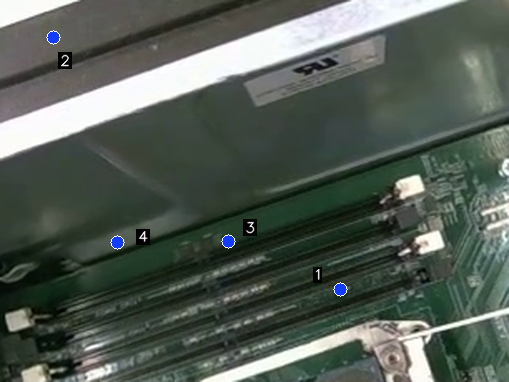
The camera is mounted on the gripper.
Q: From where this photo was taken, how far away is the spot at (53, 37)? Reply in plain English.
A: Looking through the camera, the spot at (53, 37) is about 4 inches away.
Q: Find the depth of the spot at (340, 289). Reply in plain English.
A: The distance from the camera to the spot at (340, 289) is 9 inches.
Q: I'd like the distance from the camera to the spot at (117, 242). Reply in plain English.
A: From the viewpoint of this photo, the spot at (117, 242) is 9 inches away.
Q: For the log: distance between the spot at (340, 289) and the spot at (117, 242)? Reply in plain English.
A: In the real scene, the spot at (340, 289) and the spot at (117, 242) are separated by 3 inches, point to point.
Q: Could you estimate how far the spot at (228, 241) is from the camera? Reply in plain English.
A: In camera coordinates, the spot at (228, 241) has a depth of 10 inches.
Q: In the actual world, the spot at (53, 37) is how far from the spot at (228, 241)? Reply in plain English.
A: The spot at (228, 241) lies at a distance from the spot at (53, 37) of about 6 inches.
